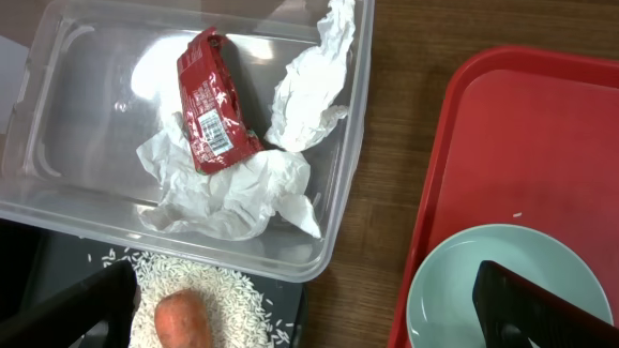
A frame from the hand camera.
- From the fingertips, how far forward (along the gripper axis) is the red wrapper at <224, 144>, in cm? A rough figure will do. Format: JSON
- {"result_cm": 17}
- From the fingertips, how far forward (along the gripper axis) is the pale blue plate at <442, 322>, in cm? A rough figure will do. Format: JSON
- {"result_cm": 11}
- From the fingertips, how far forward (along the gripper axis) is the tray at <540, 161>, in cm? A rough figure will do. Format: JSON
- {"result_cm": 16}
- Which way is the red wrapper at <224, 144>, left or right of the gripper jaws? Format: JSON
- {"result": "left"}
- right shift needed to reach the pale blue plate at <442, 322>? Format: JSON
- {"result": true}
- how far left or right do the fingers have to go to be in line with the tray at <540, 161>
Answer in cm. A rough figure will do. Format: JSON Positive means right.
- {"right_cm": 18}
